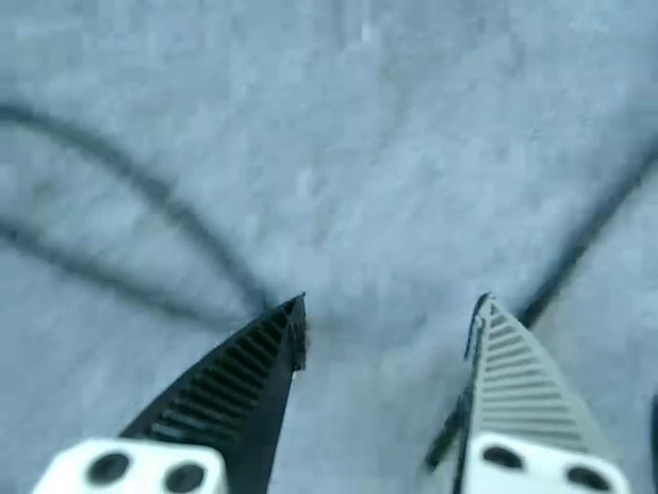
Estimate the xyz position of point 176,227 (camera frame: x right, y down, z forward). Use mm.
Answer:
(-53, -7, 164)

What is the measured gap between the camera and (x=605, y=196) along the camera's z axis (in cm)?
14.6

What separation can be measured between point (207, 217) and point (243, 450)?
0.316ft

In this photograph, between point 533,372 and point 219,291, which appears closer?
point 533,372

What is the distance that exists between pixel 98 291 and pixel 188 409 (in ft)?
0.315

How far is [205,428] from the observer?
0.085m

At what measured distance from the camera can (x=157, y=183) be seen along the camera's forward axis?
0.161m

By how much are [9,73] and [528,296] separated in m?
0.190

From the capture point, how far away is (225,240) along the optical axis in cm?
16.4

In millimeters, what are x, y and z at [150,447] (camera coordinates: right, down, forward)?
(-29, 32, 75)

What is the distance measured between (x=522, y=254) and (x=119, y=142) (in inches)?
5.53

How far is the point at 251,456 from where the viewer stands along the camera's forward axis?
3.48 inches

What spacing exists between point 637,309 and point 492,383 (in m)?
0.082

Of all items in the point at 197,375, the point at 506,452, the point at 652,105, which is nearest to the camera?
the point at 506,452

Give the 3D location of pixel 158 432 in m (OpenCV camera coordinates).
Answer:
(-0.030, 0.033, 0.082)

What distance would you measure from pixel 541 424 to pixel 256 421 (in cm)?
5.3

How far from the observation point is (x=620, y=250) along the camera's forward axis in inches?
5.51

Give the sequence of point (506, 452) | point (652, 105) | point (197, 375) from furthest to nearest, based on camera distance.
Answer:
point (652, 105)
point (197, 375)
point (506, 452)

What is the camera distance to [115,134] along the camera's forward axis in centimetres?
15.8

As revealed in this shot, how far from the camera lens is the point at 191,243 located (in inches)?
6.49

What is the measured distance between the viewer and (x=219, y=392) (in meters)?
0.094

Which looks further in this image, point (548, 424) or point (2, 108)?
point (2, 108)

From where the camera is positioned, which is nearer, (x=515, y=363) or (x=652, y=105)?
(x=515, y=363)
